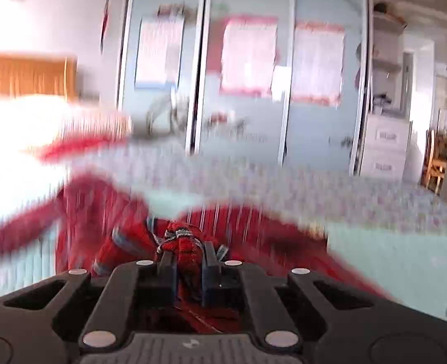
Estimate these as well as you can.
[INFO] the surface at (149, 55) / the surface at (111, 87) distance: 0.40m
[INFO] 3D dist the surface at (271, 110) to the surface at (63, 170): 1.58m
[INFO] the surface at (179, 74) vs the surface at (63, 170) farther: the surface at (179, 74)
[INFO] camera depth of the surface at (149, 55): 2.31m
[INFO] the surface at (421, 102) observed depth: 2.43m
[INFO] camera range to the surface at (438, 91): 2.36m
